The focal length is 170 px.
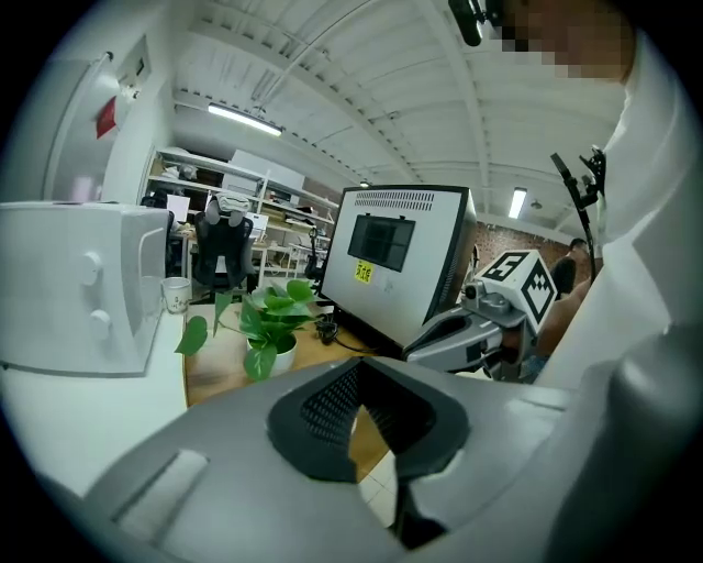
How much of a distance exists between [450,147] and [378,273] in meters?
2.916

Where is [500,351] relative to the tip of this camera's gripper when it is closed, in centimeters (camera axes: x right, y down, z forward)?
(16.6, 3.1, 4.2)

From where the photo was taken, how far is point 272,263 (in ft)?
10.515

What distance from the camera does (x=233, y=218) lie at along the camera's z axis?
111.6 centimetres

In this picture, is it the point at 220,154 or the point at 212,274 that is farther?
the point at 220,154

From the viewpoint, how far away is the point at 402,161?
273.4 cm

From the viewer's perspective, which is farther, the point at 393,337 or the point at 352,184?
the point at 352,184

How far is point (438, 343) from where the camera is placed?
0.520 feet

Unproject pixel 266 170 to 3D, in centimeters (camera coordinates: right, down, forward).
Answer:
(-206.5, -256.3, 319.3)

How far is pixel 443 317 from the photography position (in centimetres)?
20.3

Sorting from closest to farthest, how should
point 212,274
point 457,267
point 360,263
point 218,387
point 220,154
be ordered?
point 218,387, point 457,267, point 360,263, point 212,274, point 220,154

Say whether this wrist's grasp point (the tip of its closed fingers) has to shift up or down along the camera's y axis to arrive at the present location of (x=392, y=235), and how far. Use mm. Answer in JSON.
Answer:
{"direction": "up", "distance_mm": 173}

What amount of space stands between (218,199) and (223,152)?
10.490 feet

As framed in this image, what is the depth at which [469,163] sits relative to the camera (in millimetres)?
2124

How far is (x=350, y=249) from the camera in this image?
20.85 inches

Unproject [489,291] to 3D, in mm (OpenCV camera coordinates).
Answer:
(164, 14, 170)

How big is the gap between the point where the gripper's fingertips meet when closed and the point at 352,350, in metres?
0.389

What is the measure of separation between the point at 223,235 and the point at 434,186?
1581mm

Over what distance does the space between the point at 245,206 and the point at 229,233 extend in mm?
280

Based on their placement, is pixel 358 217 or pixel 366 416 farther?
pixel 358 217

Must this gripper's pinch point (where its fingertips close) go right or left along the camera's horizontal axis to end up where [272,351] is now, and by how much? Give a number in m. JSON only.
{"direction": "left", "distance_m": 0.139}

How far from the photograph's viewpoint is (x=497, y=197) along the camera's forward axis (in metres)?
2.663

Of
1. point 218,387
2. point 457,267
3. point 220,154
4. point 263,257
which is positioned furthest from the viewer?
point 220,154

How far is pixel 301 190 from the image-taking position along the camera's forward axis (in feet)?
10.078

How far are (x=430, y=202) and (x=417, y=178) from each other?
12.426 ft

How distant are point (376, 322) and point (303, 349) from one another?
0.212 metres

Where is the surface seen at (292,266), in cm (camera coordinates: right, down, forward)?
(-129.7, -29.4, 333.2)
